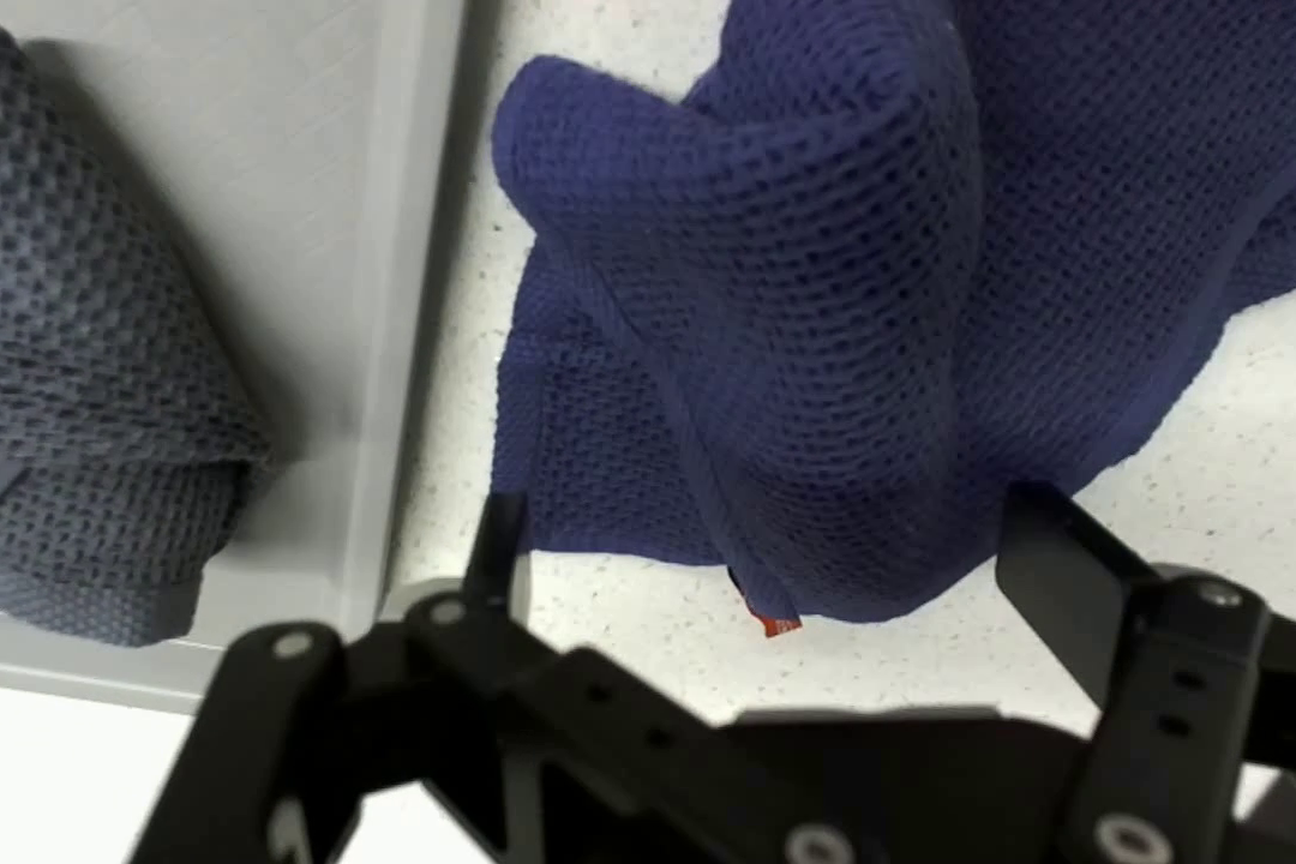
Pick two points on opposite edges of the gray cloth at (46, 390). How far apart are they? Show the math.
Real size ~ 13.0 cm
Edges: (46, 97), (46, 628)
Size in pixels = 628 - 97 = 531 px
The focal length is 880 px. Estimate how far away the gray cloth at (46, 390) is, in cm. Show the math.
Distance from the camera = focal length * real size / size in pixels = 880 * 13.0 / 531 = 21.5 cm
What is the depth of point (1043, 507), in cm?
14.6
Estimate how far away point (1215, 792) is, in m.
0.075
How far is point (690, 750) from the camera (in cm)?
8.1
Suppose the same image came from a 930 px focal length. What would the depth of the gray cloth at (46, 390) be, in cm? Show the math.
Distance from the camera = focal length * real size / size in pixels = 930 * 13.0 / 531 = 22.8 cm
